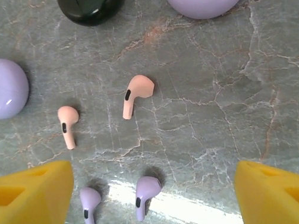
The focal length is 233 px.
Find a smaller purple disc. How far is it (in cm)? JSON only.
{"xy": [0, 88], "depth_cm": 17.8}
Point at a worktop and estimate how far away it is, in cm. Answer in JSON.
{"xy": [245, 97], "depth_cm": 13.7}
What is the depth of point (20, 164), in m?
0.199
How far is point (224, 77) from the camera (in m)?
0.141
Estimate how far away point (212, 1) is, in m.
0.126
